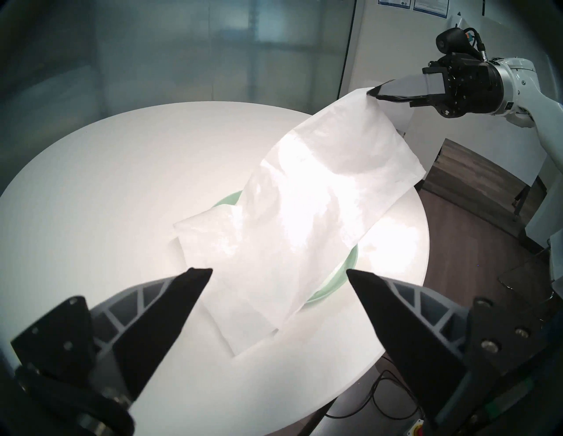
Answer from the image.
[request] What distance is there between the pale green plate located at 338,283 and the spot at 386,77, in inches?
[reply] 85.2 inches.
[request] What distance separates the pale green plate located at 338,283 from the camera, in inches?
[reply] 8.9 inches.
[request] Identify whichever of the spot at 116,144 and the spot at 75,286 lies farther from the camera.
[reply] The spot at 116,144.
